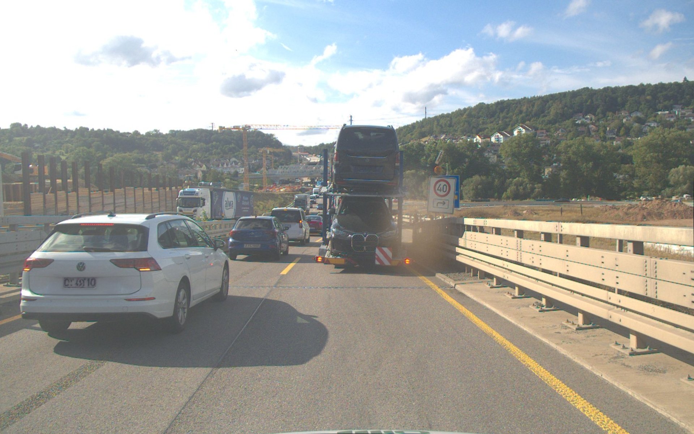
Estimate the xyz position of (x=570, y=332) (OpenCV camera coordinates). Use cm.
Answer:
(270, 141, 724)

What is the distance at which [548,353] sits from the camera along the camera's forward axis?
6.48 m

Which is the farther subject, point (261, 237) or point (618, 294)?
point (261, 237)

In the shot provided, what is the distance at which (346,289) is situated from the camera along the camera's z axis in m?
11.7

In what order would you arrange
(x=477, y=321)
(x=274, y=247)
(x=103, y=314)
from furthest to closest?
1. (x=274, y=247)
2. (x=477, y=321)
3. (x=103, y=314)

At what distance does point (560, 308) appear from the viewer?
876cm

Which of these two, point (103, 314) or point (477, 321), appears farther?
point (477, 321)

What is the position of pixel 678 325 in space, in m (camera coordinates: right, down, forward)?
(3.00, 0.98, 5.36)

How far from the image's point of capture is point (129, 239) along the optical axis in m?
6.55

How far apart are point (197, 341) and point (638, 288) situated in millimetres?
4914

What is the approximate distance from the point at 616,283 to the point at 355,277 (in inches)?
329

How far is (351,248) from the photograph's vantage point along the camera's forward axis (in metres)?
15.0

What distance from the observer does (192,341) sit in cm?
694

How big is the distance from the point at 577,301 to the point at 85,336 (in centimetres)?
585

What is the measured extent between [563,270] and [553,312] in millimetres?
1008

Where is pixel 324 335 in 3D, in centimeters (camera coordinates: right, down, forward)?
(-36, 146, 729)

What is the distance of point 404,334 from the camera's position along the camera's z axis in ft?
24.3

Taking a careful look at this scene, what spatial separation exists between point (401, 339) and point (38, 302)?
161 inches

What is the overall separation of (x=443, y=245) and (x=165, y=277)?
10.8 meters

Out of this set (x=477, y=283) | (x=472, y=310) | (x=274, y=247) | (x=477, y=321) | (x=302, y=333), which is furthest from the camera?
(x=274, y=247)

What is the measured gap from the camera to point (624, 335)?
693 centimetres

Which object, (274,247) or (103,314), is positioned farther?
(274,247)

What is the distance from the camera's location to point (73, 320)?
20.5 feet
